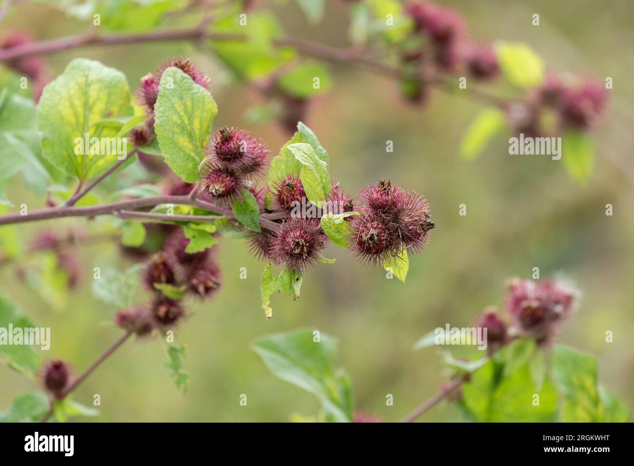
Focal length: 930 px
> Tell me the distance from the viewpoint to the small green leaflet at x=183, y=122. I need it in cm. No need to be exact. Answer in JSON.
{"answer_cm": 35}
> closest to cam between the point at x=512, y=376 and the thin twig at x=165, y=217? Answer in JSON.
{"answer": "thin twig at x=165, y=217"}
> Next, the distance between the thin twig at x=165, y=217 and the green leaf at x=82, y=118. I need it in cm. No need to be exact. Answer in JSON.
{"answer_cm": 6}
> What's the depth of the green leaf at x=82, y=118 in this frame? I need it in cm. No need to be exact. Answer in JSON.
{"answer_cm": 39}
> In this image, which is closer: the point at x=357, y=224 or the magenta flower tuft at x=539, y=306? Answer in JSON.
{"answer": "point at x=357, y=224"}
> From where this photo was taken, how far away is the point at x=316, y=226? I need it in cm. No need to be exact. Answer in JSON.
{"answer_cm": 35}
